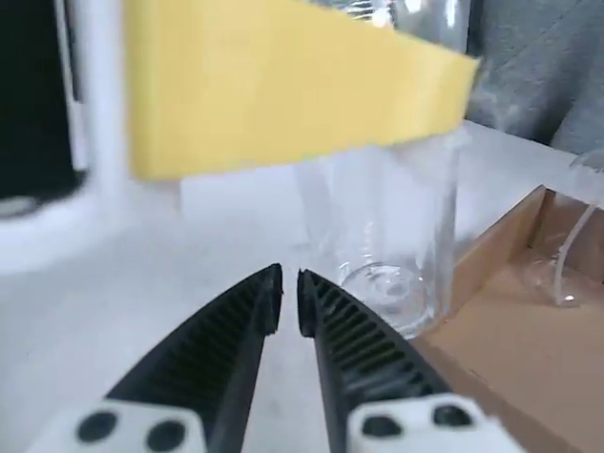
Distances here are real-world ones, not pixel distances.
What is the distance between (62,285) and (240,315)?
23.8cm

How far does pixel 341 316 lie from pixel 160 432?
52 millimetres

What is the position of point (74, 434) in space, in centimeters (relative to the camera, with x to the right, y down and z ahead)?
(-3.7, 3.4, 7.1)

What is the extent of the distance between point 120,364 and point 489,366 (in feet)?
0.692

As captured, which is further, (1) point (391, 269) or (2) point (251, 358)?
(1) point (391, 269)

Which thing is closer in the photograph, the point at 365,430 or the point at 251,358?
the point at 365,430

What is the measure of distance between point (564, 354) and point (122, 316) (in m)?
0.271

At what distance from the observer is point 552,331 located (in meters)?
0.264

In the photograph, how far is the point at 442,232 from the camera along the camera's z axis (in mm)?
345

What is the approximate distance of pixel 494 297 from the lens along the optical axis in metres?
0.285

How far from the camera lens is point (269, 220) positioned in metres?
0.351

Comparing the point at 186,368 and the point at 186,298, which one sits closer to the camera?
the point at 186,368

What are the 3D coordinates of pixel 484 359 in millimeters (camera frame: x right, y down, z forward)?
(106, 77, 249)

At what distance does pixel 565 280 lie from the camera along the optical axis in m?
0.294

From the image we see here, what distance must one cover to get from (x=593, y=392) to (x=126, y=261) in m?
0.307

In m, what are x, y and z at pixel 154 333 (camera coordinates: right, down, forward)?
(-0.091, 0.066, 0.266)

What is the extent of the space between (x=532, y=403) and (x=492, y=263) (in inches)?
3.57

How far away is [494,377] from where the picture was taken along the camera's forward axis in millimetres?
241

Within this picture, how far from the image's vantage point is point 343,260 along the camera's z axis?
31.7 centimetres

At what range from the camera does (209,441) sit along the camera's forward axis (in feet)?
0.250

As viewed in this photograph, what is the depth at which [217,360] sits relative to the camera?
95mm

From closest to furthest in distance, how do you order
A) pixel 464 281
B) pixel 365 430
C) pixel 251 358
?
pixel 365 430 < pixel 251 358 < pixel 464 281

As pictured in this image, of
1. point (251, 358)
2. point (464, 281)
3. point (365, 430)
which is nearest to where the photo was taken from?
point (365, 430)
